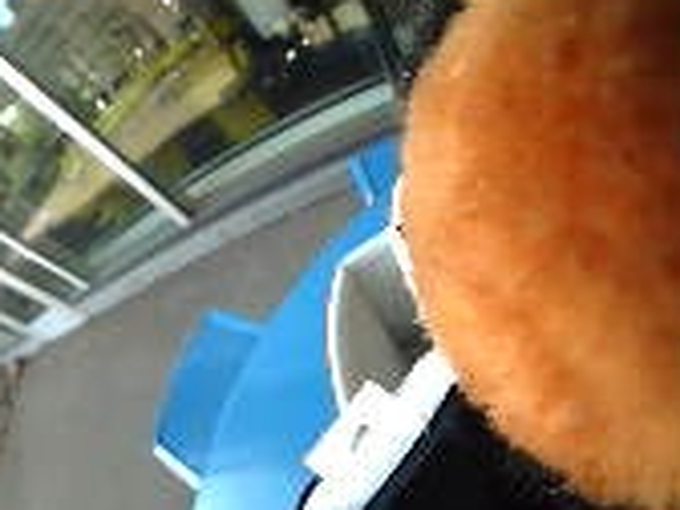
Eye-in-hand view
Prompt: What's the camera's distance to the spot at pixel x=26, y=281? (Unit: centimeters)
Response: 164 cm

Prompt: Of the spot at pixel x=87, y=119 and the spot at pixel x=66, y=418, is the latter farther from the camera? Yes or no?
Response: yes

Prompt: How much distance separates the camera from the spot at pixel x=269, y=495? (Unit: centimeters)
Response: 25 cm

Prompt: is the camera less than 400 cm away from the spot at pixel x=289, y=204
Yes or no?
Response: yes

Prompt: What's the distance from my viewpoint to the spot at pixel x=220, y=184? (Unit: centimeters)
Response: 162 cm

